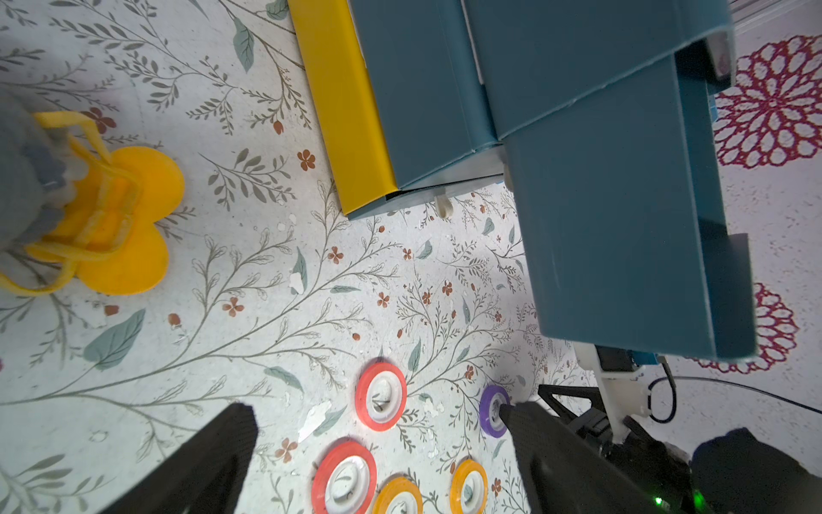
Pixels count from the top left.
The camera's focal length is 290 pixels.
How far forward, along the gripper's axis, is the yellow strip at x=323, y=25 from the tips of the jaws? A rough figure will do.
Around 20 cm forward.
Tell me whether the yellow toy at x=107, y=243 is left or right of the end effector.
My answer: left.
State the lateral offset of the yellow strip at x=323, y=25 with respect to the gripper tips. A rough figure will do.
5 cm left.
